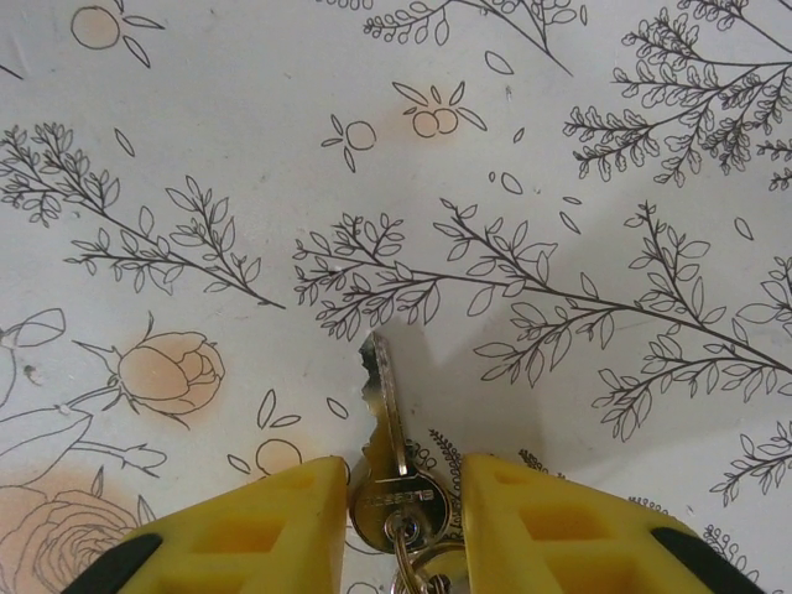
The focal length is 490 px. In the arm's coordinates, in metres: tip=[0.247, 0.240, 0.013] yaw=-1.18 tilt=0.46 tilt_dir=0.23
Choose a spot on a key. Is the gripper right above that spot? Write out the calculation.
Key: at (397, 485)
Spot straight below the gripper: (405, 480)
Offset right in the image ~ -0.001 m
Offset up in the image ~ -0.001 m
Image right, in the arm's axes = (cos(yaw), sin(yaw)) = (cos(-1.18), sin(-1.18)) = (0.381, -0.925)
Image up, in the arm's axes = (-sin(yaw), cos(yaw)) = (0.925, 0.381)
Move = offset right * image right + offset up * image up = -0.001 * (0.381, -0.925) + (-0.001) * (0.925, 0.381) = (-0.001, 0.001) m
New position = tip + move = (0.247, 0.240) + (-0.001, 0.001) = (0.246, 0.241) m
Length of the move = sqrt((-0.001)**2 + 0.001**2) = 0.001 m
Lined up (within 0.02 m)? 0.001 < 0.02, so yes
